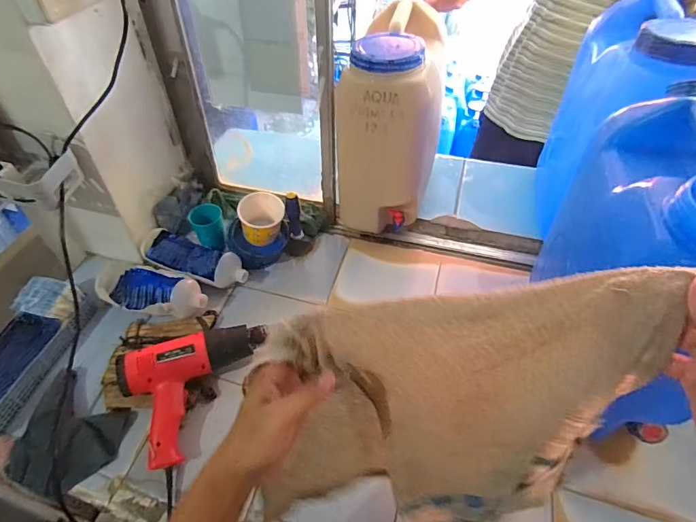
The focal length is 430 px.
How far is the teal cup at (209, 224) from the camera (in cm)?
96.2
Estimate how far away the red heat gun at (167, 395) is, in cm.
70.2
